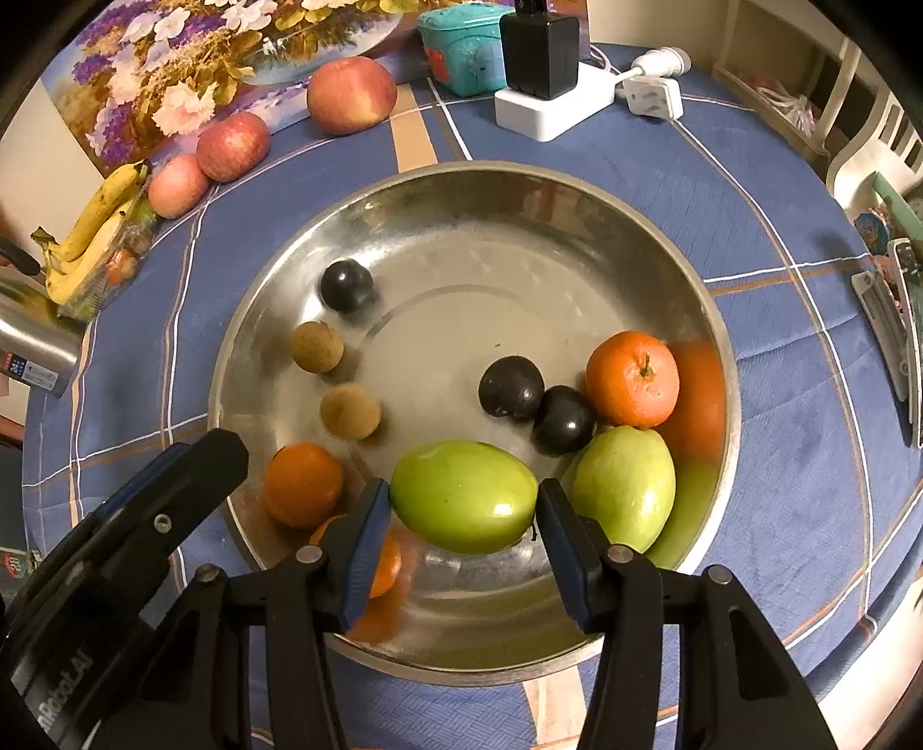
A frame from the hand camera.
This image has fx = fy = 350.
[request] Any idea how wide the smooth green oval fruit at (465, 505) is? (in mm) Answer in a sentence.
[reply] Edge to edge, the smooth green oval fruit at (465, 505) spans 47 millimeters.
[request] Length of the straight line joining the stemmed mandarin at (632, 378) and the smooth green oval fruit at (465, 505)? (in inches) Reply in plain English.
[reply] Straight-line distance, the stemmed mandarin at (632, 378) to the smooth green oval fruit at (465, 505): 2.9 inches.
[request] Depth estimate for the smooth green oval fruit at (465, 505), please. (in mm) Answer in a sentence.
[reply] Measured from the camera, the smooth green oval fruit at (465, 505) is 99 millimeters away.
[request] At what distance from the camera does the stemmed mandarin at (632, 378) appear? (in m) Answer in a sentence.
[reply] The estimated depth of the stemmed mandarin at (632, 378) from the camera is 0.116 meters.
